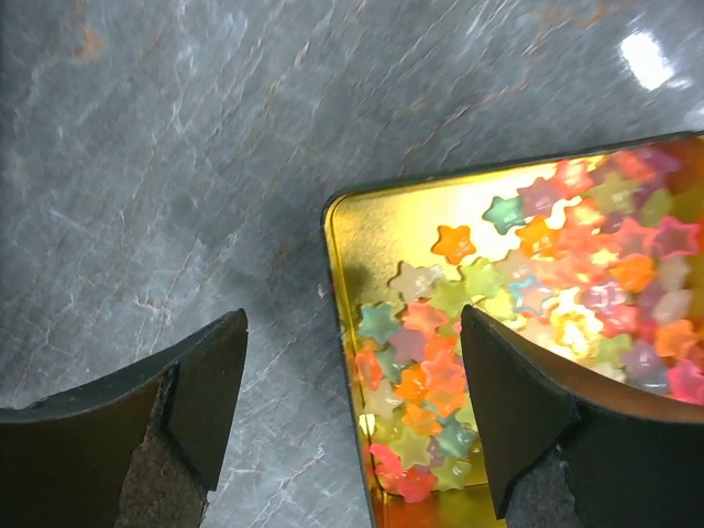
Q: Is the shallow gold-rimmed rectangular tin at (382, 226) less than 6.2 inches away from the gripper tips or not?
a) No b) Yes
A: b) Yes
